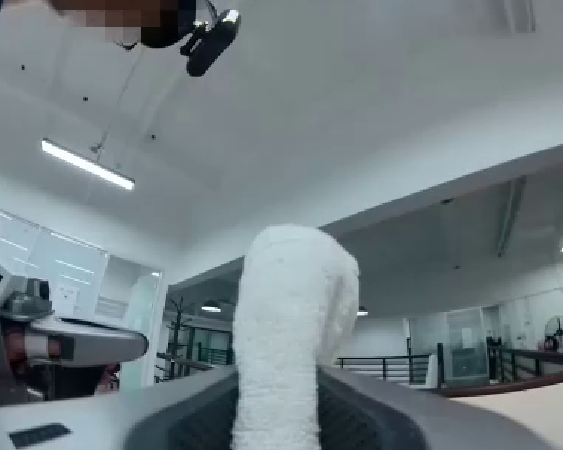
- Judge whether the spot at pixel [373, 175] lies more than 0.82m away from the camera.
A. No
B. Yes
- B
- Depth reading at the spot at pixel [223, 251]?
A. 1.49m
B. 0.86m
C. 2.59m
- C
- Find which of the spot at pixel [156, 165] and the spot at pixel [324, 116] lies farther from the camera.
A. the spot at pixel [324, 116]
B. the spot at pixel [156, 165]
- B
- what depth is the spot at pixel [132, 112] at
A. 1.65m
B. 2.51m
C. 1.08m
- B
